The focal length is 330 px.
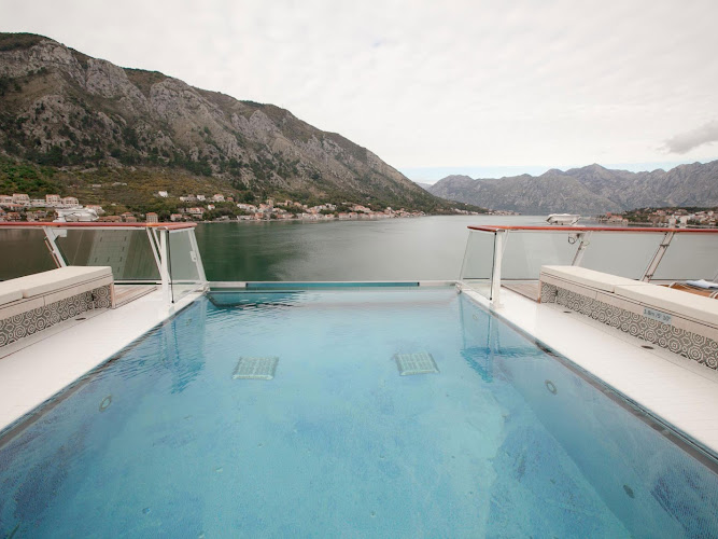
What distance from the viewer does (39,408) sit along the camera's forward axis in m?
2.72

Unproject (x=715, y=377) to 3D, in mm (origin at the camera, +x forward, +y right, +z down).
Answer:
(2975, 3377, 1025)

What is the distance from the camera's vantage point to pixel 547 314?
16.9 feet

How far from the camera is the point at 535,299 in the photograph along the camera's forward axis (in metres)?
5.96

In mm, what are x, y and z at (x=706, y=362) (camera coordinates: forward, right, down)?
(3190, 3530, 945)

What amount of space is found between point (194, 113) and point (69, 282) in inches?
3489

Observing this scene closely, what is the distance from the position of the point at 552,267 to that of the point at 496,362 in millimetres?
2829

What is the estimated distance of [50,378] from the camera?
3.17 meters

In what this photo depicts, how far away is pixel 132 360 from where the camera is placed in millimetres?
3778

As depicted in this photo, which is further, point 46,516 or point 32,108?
point 32,108

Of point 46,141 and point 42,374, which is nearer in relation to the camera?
point 42,374

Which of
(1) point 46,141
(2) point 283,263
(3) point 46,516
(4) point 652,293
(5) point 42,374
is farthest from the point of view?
(1) point 46,141

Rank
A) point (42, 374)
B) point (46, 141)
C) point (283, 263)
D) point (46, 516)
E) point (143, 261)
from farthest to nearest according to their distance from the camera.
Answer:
point (46, 141)
point (283, 263)
point (143, 261)
point (42, 374)
point (46, 516)

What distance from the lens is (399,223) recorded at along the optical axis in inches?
2818

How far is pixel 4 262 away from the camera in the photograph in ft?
18.8

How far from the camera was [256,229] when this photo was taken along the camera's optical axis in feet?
168

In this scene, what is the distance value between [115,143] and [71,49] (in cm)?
3069

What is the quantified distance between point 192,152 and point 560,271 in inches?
3123

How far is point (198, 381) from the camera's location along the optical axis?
345 centimetres

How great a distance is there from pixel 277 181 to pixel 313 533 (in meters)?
83.2

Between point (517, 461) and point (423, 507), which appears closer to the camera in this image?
point (423, 507)

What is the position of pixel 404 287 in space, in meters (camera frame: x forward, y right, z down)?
(7.35, 1.04, 0.41)

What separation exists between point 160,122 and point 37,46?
23.0 metres
